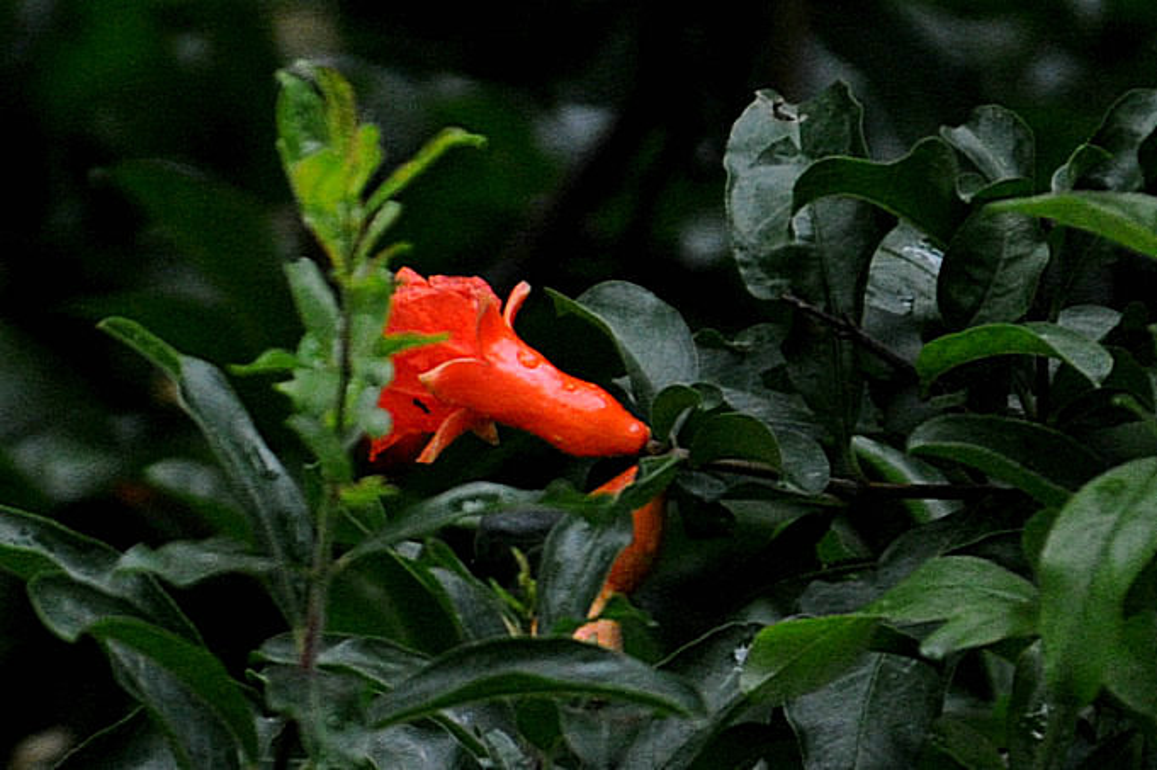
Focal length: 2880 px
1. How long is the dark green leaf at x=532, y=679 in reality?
46 mm.
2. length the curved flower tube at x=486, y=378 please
52 mm.
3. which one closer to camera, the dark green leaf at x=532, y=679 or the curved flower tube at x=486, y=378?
The dark green leaf.
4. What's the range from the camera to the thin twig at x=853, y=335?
523 mm.
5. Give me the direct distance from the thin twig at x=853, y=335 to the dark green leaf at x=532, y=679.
128 mm.
